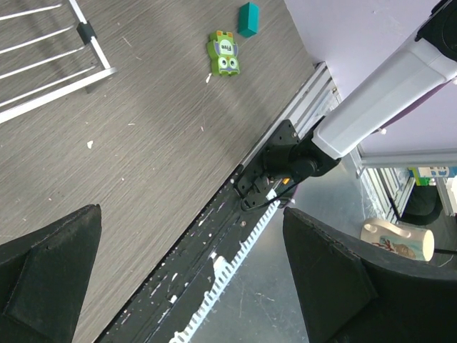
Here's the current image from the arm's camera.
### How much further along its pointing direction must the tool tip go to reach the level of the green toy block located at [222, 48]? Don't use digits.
Four hundred four millimetres.

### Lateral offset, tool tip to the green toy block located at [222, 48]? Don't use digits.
Forty-six millimetres right.

